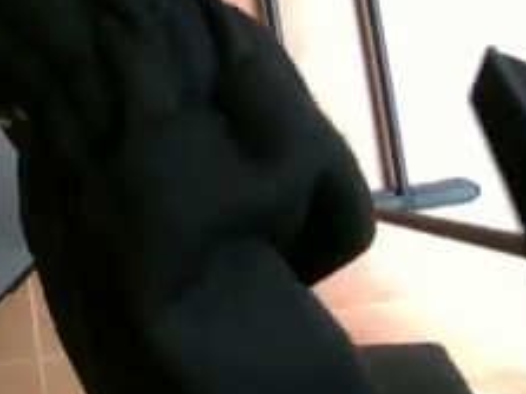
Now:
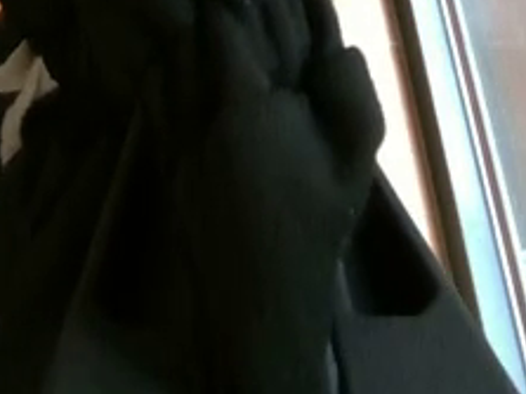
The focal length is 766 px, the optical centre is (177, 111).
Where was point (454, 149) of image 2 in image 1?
out of view
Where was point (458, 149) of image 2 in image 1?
out of view
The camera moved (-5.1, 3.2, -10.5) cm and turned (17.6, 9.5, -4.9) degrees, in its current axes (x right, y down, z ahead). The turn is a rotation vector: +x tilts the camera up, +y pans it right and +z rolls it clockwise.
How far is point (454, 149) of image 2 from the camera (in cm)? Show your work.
Match in image 1: out of view, so can't triangulate
Depth by eye ~ 146.6 cm
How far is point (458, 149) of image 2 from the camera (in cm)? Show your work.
Match in image 1: out of view, so can't triangulate
Depth by eye ~ 147.3 cm
